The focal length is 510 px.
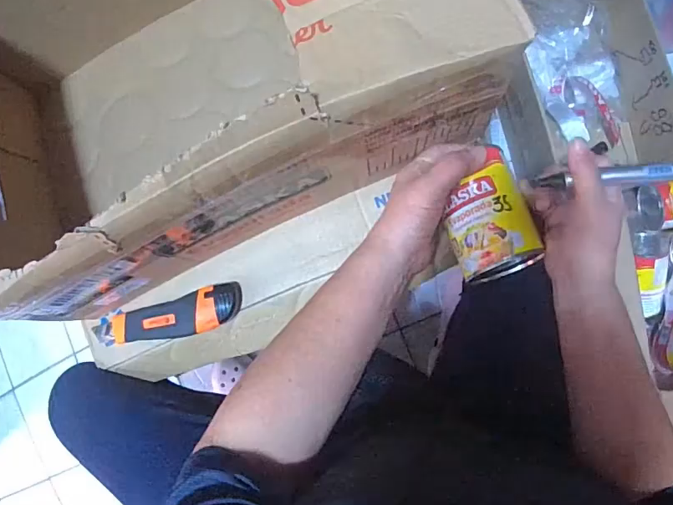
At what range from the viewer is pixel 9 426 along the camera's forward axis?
916 mm

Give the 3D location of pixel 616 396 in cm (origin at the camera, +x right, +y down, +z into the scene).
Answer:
(20.5, 10.2, 32.5)

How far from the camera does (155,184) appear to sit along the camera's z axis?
28.8cm

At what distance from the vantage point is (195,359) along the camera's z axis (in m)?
0.530

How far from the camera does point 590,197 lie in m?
0.353

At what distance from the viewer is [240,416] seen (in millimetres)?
301

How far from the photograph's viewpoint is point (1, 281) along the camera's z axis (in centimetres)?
30.3

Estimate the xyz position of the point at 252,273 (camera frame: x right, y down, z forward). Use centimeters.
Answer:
(-8.2, 2.0, 49.8)

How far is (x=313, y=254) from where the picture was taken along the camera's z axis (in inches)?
19.67

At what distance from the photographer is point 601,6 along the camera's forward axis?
2.508 feet

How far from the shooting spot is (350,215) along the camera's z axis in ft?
1.635
